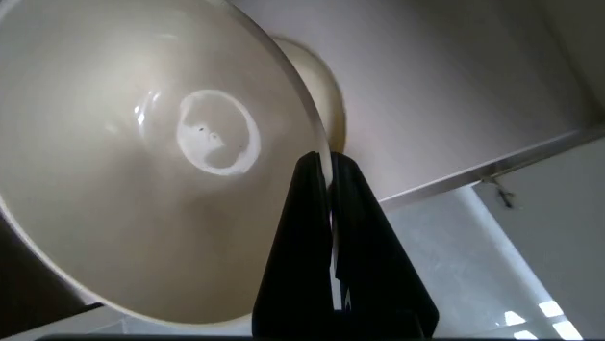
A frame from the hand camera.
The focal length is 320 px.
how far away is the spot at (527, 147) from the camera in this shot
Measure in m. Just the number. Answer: 0.176
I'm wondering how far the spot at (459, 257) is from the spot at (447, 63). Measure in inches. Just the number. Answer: 17.0
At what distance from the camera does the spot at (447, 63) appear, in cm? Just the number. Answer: 19.6
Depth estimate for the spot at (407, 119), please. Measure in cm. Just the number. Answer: 20.0
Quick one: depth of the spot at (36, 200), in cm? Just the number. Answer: 14.8
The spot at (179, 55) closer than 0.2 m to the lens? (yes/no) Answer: Yes
